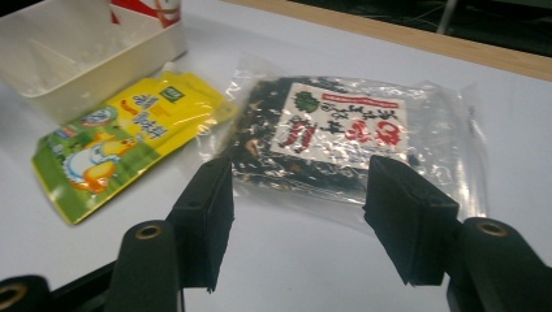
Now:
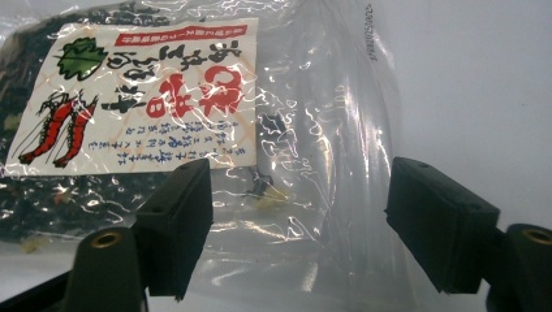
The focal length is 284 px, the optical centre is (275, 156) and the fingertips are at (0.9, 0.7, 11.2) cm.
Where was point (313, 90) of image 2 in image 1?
[438, 145]
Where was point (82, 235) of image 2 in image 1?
[308, 189]
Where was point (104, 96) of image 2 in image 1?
[321, 123]
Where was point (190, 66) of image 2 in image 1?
[368, 118]
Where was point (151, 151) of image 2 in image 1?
[347, 156]
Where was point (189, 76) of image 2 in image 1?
[368, 123]
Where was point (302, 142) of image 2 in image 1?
[432, 170]
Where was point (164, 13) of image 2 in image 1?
[346, 86]
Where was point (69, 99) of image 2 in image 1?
[302, 121]
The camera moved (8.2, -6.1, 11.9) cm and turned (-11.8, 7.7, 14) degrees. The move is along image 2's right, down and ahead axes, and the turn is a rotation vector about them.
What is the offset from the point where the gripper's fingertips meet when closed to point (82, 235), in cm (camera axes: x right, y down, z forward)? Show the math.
Match in image 1: (308, 189)
Lens distortion: small
With the camera's turn undone = (308, 189) rotated by (11.8, -7.7, -14) degrees = (270, 126)
Disparity in x = 270 - 82 = 188 px
Pixels from centre = 270 - 275 = -5 px
Depth = (focal length · move right - pixels from centre · move ahead) / disparity = (284 · 8.2 - (-5) · 11.9) / 188 = (2328.8 - (-59.5)) / 188 = 2388.3 / 188 = 12.7 cm
Right of the camera = (x - centre x) · depth / focal length = (82 - 275) · 12.7 / 284 = -8.6 cm
Down from the camera = (y - centre y) · depth / focal length = (235 - 156) · 12.7 / 284 = 3.5 cm
Offset = (right, down, depth) - fingertips = (-8.6, 3.5, 12.7) - (0.9, 0.7, 11.2) = (-9.5, 2.8, 1.5) cm
Between the fingers? no
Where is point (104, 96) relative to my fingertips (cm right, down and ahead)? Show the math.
Match in image 1: (321, 123)
Lens distortion: small
With the camera's turn undone = (321, 123) rotated by (11.8, -7.7, -14) degrees = (267, 57)
Disparity in x = 267 - 104 = 163 px
Pixels from centre = 267 - 275 = -8 px
Depth = (focal length · move right - pixels from centre · move ahead) / disparity = (284 · 8.2 - (-8) · 11.9) / 163 = (2328.8 - (-95.2)) / 163 = 2424 / 163 = 14.9 cm
Right of the camera = (x - centre x) · depth / focal length = (104 - 275) · 14.9 / 284 = -9.0 cm
Down from the camera = (y - centre y) · depth / focal length = (96 - 156) · 14.9 / 284 = -3.1 cm
Offset = (right, down, depth) - fingertips = (-9.0, -3.1, 14.9) - (0.9, 0.7, 11.2) = (-9.9, -3.8, 3.7) cm
Between the fingers? no
